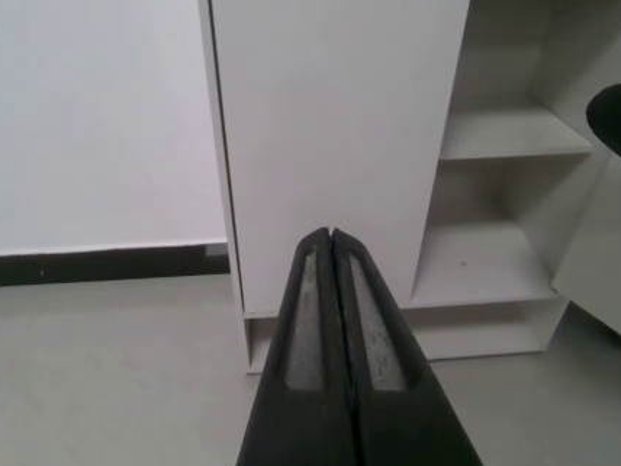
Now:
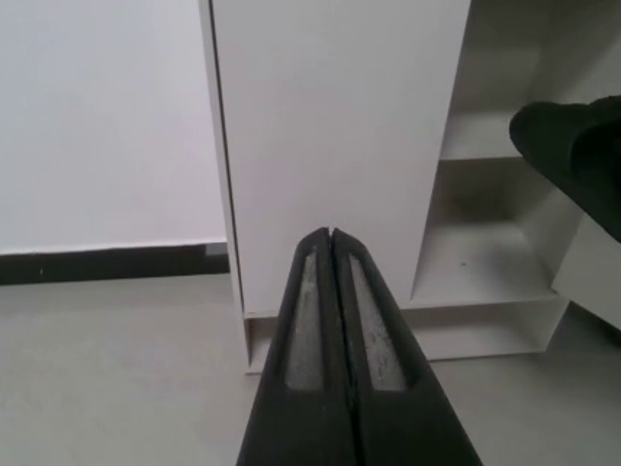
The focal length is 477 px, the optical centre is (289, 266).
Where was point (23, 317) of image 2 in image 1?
[24, 318]
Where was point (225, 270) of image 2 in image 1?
[226, 271]
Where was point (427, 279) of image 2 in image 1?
[427, 279]
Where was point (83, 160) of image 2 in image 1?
[83, 161]
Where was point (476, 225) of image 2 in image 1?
[476, 225]
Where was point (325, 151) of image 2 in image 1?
[325, 152]
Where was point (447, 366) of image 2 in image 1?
[447, 366]
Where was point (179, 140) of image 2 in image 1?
[179, 140]
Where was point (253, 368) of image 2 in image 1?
[253, 368]
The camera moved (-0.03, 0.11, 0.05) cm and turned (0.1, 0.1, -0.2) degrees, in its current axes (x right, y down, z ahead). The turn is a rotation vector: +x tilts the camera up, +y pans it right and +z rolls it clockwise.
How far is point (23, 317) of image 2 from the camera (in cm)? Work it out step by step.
In image 1: (24, 318)
Lens distortion: small
Corrected for the turn = (24, 318) rotated by (-0.1, -0.1, 0.2) degrees = (23, 318)
Disparity in y = 318 − 317 = 1 px, too small to triangulate
Estimated depth ≈ 70.4 cm
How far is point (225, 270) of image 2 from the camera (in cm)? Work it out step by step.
In image 1: (226, 271)
Lens distortion: small
Corrected for the turn = (226, 271) rotated by (-0.1, -0.1, 0.2) degrees = (225, 272)
Disparity in y = 272 − 270 = 2 px, too small to triangulate
Estimated depth ≈ 76.4 cm
